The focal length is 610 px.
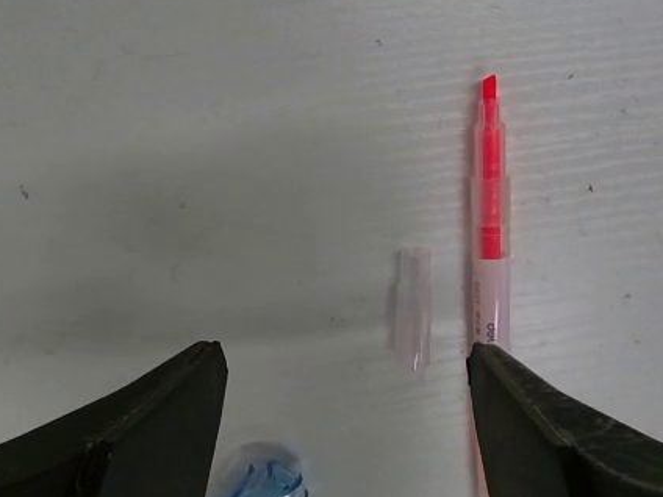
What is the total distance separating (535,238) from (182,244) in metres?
0.095

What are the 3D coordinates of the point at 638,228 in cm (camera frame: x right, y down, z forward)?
(8.4, -0.5, 16.2)

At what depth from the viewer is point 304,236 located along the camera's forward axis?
16.4cm

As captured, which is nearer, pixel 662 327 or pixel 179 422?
pixel 179 422

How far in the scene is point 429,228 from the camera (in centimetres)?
16.3

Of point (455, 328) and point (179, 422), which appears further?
point (455, 328)

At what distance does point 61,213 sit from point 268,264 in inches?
2.14

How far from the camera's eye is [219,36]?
15.0cm

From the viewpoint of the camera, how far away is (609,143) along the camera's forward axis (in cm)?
15.6

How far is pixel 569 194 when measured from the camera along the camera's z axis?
0.524ft

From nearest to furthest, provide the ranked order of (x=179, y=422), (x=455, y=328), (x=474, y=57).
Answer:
(x=179, y=422), (x=474, y=57), (x=455, y=328)

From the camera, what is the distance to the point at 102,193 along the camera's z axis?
0.161 meters

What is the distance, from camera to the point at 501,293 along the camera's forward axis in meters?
0.164

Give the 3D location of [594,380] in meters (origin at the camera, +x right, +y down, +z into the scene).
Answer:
(0.079, 0.039, 0.175)

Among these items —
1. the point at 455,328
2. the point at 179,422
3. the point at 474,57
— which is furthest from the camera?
the point at 455,328

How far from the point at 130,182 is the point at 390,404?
9.4 cm

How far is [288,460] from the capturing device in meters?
0.184

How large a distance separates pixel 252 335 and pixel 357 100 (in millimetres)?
70

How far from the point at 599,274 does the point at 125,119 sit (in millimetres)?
131

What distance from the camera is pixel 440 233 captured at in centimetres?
16.3

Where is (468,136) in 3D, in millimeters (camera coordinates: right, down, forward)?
(35, -28, 156)

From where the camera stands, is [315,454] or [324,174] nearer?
[324,174]

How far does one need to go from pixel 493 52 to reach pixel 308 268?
0.236ft
